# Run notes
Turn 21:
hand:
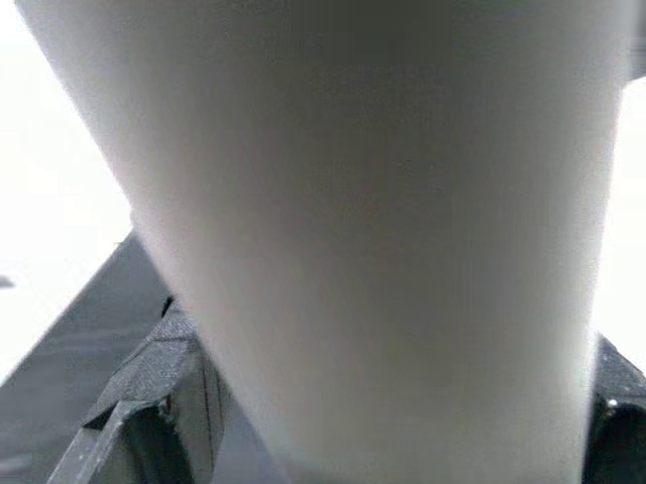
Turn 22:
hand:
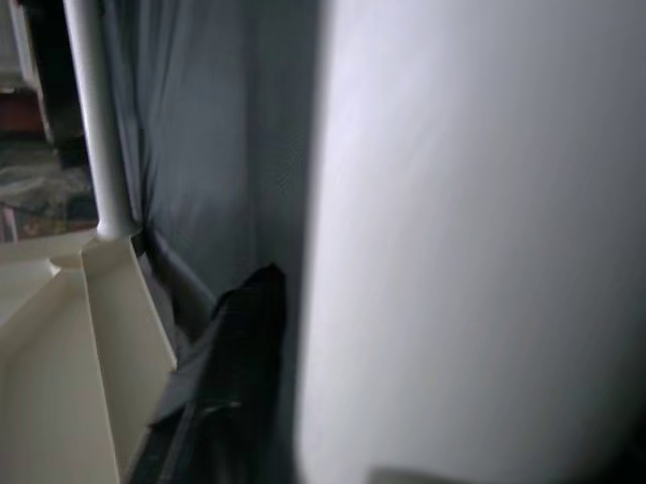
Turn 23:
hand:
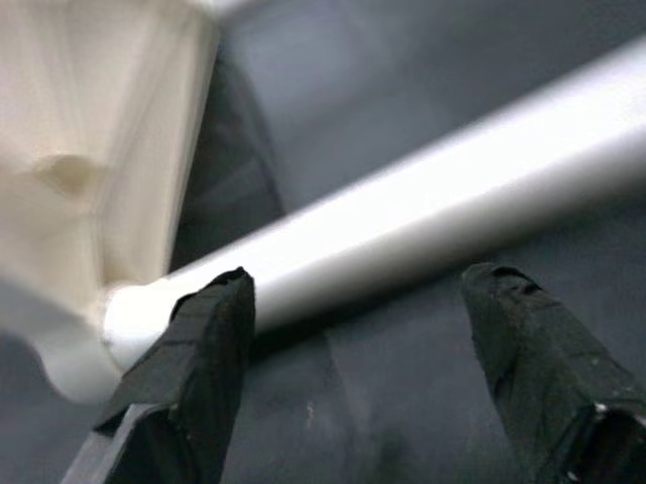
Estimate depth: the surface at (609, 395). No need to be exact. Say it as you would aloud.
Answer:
fifty-nine millimetres
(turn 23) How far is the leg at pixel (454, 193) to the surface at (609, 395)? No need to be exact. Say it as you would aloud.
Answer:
ninety-three millimetres
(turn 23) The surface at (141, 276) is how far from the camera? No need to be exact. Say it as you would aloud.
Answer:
two hundred seven millimetres
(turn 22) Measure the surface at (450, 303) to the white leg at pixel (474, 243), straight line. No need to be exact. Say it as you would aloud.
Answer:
eleven millimetres
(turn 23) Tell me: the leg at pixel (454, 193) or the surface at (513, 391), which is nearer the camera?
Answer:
the surface at (513, 391)
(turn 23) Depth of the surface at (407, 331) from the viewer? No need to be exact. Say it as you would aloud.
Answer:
one hundred fifty-six millimetres
